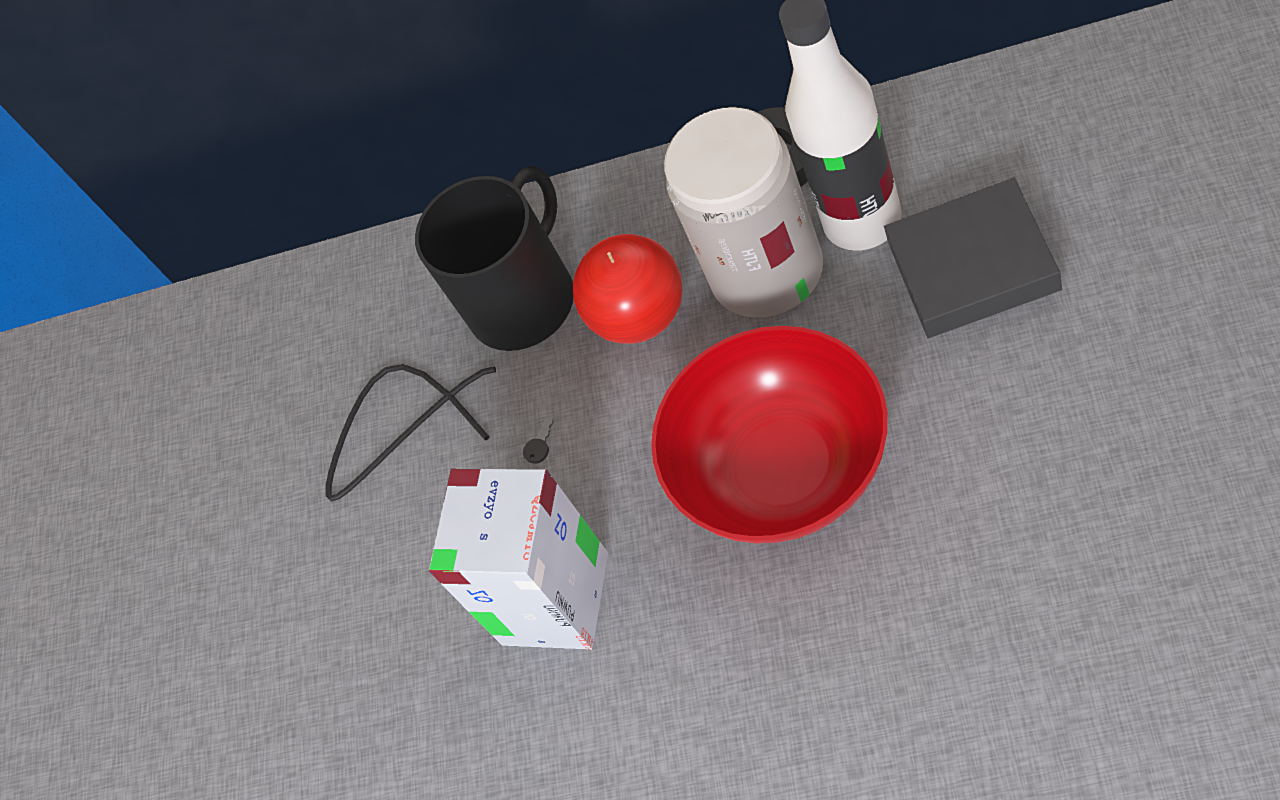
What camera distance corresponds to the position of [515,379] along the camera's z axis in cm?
124.7

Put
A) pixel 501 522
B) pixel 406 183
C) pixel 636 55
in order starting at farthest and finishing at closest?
pixel 406 183 → pixel 636 55 → pixel 501 522

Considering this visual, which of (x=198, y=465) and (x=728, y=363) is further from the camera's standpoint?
(x=198, y=465)

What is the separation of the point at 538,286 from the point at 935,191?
305mm

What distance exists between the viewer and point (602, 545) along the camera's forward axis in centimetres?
114.1

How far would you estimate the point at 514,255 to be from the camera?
117.4 centimetres

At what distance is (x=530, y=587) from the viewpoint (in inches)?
40.47

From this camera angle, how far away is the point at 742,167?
1.094 metres

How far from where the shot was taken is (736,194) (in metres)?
1.085

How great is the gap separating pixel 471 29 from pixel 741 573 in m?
0.699

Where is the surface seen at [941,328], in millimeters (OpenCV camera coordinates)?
(213, -51, 1156)

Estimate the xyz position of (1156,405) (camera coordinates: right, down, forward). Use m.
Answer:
(0.345, 0.004, 1.091)

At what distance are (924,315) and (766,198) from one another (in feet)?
0.477

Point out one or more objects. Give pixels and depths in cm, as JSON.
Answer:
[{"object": "key", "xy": [538, 444], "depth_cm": 120.9}]

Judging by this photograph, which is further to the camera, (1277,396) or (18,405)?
(18,405)

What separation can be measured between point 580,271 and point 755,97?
1.907 feet

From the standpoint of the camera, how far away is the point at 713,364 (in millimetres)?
1154

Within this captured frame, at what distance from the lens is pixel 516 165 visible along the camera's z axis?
5.751 ft
